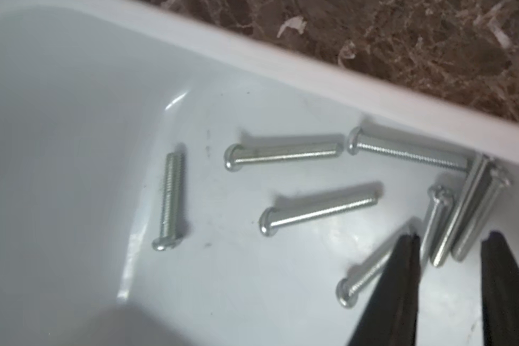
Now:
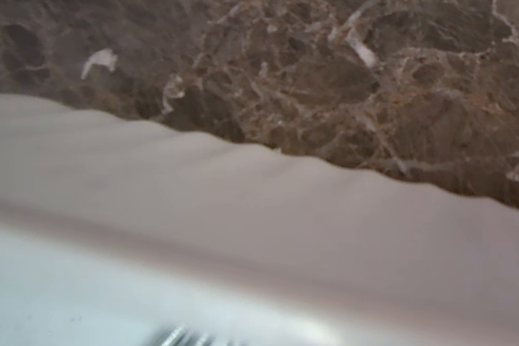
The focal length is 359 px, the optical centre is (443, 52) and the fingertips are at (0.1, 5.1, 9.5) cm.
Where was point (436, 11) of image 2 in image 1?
out of view
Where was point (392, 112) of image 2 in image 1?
out of view
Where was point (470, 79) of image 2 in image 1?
out of view
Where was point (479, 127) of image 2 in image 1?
out of view
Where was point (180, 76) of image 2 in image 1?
[353, 42]
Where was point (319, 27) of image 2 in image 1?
[467, 14]
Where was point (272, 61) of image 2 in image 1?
[427, 37]
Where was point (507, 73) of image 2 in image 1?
out of view
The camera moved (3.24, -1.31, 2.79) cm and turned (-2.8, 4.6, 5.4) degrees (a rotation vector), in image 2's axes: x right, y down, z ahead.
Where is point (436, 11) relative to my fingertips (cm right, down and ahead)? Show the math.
In image 1: out of view, so can't triangulate
Depth ≈ 10.1 cm
Right of the camera = (x − centre x) × depth ÷ focal length = (436 − 443) × 10.1 ÷ 359 = -0.2 cm
Down from the camera = (y − centre y) × depth ÷ focal length = (11 − 52) × 10.1 ÷ 359 = -1.2 cm
From the fingertips = (right, down, depth) − fingertips = (-0.2, -1.2, 10.1) − (0.1, 5.1, 9.5) = (-0.3, -6.3, 0.6) cm
Between the fingers? no
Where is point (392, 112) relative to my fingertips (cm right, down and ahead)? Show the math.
In image 1: out of view, so can't triangulate
Depth ≈ 10.2 cm
Right of the camera = (x − centre x) × depth ÷ focal length = (392 − 443) × 10.2 ÷ 359 = -1.4 cm
Down from the camera = (y − centre y) × depth ÷ focal length = (112 − 52) × 10.2 ÷ 359 = 1.7 cm
From the fingertips = (right, down, depth) − fingertips = (-1.4, 1.7, 10.2) − (0.1, 5.1, 9.5) = (-1.5, -3.4, 0.7) cm
Between the fingers? no
